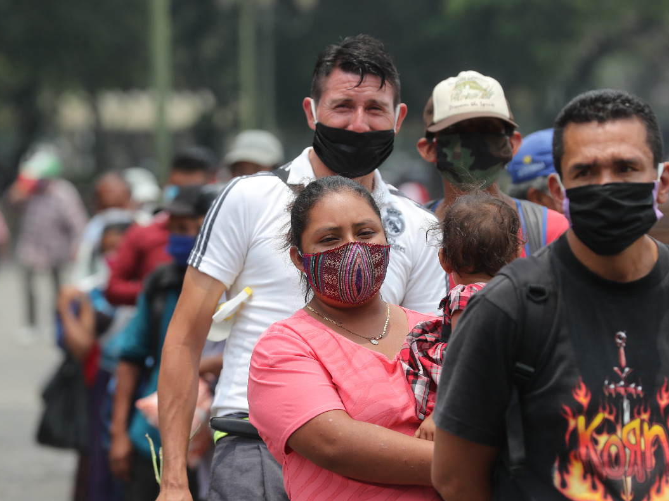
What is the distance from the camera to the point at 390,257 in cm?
647

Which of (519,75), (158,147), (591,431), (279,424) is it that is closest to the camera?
(591,431)

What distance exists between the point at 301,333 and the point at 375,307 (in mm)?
457

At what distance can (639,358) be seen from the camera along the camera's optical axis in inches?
160

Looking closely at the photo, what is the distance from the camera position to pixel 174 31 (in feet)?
229

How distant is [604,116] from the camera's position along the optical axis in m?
4.25

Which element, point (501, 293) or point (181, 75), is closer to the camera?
point (501, 293)

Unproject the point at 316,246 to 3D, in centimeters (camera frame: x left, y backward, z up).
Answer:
(5, -553, 1)

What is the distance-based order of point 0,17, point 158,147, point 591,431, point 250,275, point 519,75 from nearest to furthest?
point 591,431, point 250,275, point 158,147, point 0,17, point 519,75

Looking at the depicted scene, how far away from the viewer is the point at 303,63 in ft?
228

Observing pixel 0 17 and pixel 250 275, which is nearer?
pixel 250 275

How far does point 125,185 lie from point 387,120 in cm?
1044

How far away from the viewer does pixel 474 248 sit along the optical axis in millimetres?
4992

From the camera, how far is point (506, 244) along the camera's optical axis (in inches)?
198

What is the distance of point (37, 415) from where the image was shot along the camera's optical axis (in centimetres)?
1982

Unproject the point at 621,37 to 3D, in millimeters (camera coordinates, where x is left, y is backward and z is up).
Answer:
(-10025, -69649, 7436)

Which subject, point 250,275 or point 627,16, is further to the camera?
point 627,16

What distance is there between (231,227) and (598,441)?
2575mm

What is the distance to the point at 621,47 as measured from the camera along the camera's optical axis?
7071cm

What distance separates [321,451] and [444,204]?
226cm

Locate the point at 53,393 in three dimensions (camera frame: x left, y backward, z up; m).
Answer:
(1.82, -12.91, -0.92)

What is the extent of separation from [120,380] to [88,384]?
2702 millimetres

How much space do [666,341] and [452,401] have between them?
46cm
